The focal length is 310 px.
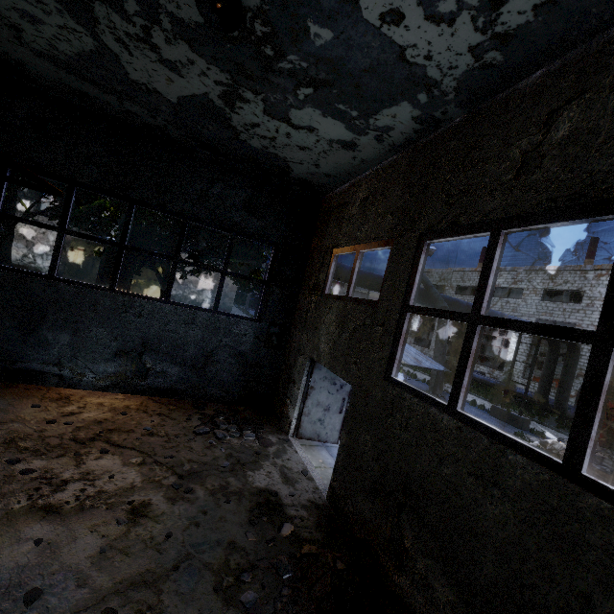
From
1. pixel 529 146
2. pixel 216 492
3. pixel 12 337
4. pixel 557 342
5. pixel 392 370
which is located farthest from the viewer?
pixel 557 342

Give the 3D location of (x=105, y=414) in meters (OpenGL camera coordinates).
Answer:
(-4.57, -2.44, -6.95)

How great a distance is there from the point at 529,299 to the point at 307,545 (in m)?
29.4

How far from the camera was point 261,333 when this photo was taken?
30.9ft

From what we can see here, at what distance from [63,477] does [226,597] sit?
10.5ft

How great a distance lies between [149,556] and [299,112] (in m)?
7.17

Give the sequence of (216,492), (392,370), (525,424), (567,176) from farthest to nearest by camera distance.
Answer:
(525,424)
(216,492)
(392,370)
(567,176)

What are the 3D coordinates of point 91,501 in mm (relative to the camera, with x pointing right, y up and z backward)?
(-3132, -2825, -4465)

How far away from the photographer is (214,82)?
5363 mm

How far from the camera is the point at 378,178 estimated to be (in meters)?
6.70

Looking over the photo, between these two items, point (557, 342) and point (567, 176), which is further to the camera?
point (557, 342)

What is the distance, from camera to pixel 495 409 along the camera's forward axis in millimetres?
16750

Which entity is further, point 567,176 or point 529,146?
point 529,146

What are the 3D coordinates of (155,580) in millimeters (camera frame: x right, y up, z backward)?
(-1751, -3173, -3557)

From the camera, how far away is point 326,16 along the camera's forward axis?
3.66 meters

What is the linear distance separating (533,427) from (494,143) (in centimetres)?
1820

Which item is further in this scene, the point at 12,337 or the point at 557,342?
the point at 557,342

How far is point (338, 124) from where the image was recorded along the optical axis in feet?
18.7

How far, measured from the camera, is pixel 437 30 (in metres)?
3.49

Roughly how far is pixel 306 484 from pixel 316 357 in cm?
275

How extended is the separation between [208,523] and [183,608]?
4.12 feet

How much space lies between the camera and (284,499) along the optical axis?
5.55 m

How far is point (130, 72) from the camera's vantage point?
18.6 ft
